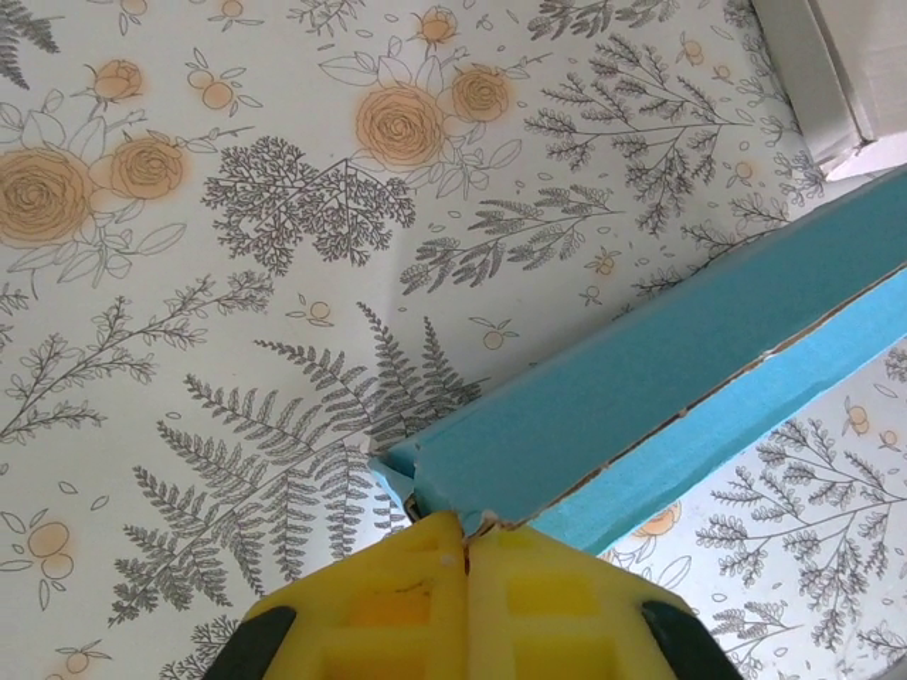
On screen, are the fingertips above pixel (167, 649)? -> Yes.
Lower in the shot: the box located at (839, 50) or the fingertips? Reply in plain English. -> The fingertips are lower in the shot.
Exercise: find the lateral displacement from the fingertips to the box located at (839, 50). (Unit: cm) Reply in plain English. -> The left/right gap between the gripper fingers and the box located at (839, 50) measures 17.9 centimetres to the right.
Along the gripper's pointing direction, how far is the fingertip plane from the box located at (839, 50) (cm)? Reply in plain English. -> The fingertips would draw even with the box located at (839, 50) after a forward move of 22.7 centimetres.
